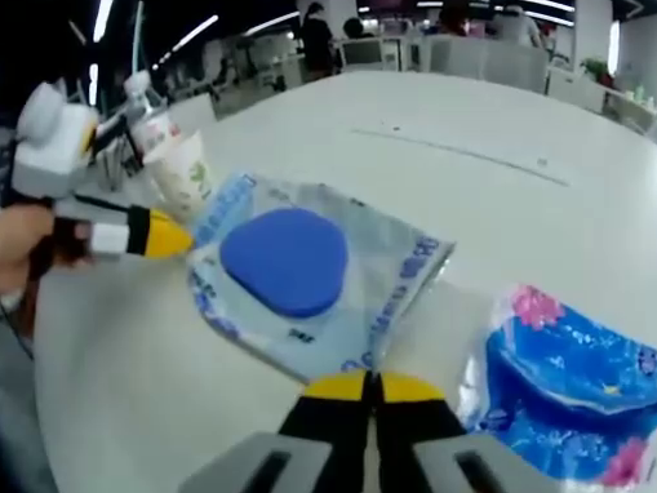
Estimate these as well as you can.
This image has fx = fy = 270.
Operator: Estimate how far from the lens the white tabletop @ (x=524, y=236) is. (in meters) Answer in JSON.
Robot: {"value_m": 0.161}
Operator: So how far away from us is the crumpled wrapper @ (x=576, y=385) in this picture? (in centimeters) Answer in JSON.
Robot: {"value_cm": 6.7}
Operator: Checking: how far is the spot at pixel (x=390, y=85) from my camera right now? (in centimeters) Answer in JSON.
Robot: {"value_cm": 59.4}
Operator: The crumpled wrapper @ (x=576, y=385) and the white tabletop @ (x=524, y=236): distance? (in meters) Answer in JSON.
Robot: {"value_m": 0.123}
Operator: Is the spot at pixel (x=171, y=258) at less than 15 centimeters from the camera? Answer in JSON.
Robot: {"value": false}
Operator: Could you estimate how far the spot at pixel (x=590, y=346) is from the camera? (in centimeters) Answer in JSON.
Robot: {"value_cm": 8.3}
